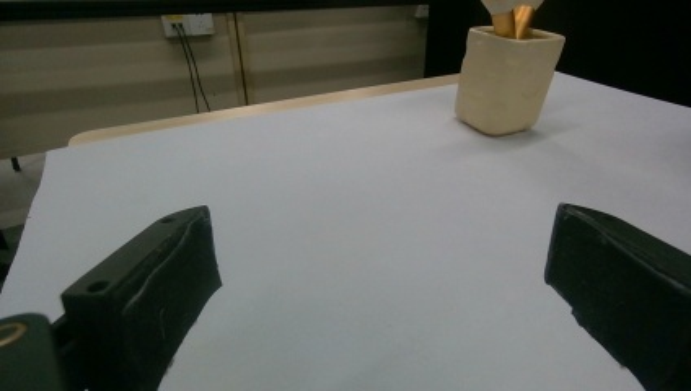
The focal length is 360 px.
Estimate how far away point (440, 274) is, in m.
0.239
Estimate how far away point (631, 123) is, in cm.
46.5
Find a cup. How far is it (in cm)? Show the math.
Pixel: (507, 77)
Edge pixels: (495, 134), (516, 39)
Size in the image = √((516 - 495)² + (134 - 39)²) = 97 px
Real size ≈ 10.3 cm
Depth = focal length × real size / size in the image = 360 × 10.3 / 97 = 38.2 cm
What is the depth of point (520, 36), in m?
0.382
